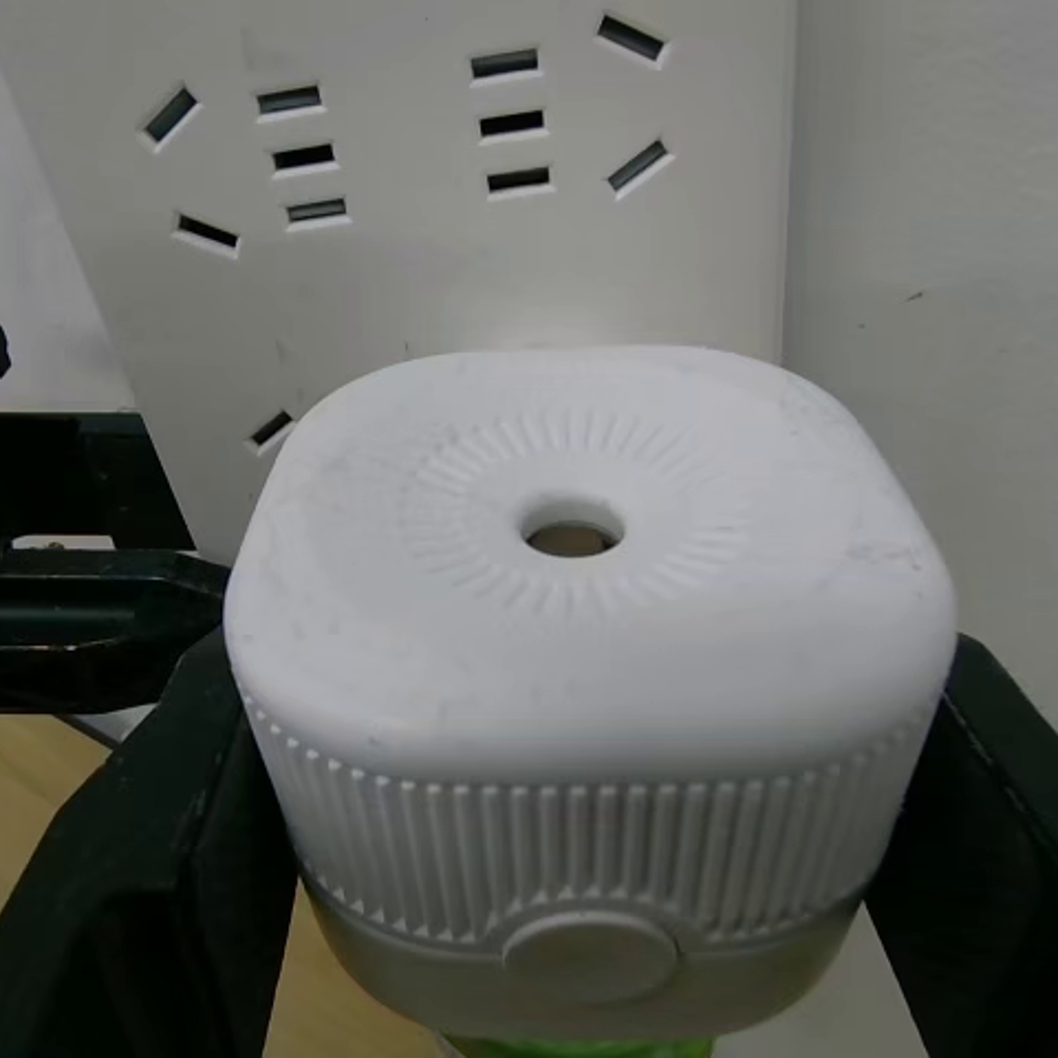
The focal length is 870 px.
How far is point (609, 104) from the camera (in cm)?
8.9
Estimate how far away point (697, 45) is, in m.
0.085
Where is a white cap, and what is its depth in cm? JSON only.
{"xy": [591, 792], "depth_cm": 5.7}
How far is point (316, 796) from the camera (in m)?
0.062
